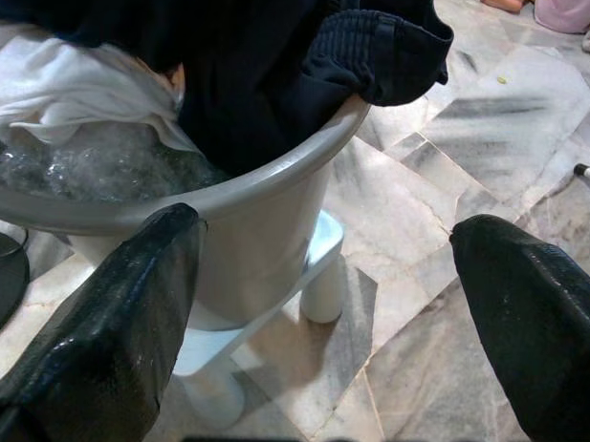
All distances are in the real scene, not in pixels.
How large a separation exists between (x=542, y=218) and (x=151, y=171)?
0.992m

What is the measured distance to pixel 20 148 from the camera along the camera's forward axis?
23.9 centimetres

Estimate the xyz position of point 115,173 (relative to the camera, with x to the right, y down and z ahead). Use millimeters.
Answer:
(-112, -30, 240)

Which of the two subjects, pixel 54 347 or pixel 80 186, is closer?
pixel 54 347

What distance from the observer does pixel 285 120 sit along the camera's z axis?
0.767 feet

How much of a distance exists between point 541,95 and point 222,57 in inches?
51.57

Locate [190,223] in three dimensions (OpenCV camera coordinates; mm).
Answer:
(-24, 1, 91)

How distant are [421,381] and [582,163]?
2.514ft

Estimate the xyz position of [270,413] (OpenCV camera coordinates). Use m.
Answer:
(-0.044, 0.348, 0.688)

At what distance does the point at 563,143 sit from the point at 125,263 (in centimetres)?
131.1

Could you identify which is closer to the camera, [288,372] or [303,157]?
[303,157]

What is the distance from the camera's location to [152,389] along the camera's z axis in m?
0.070

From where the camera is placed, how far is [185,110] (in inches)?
9.78

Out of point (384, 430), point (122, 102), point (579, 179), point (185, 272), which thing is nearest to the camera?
point (185, 272)

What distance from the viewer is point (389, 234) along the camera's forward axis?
898 millimetres

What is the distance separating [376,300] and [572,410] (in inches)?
30.38

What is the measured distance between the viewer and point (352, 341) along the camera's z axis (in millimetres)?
762

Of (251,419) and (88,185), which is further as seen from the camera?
(251,419)

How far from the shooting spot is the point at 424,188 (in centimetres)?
97.5

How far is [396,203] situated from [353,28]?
75.1 cm

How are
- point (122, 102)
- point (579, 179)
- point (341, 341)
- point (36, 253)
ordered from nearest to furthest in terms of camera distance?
1. point (122, 102)
2. point (341, 341)
3. point (36, 253)
4. point (579, 179)

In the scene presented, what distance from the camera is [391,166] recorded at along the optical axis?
1.011m

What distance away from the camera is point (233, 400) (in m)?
0.640
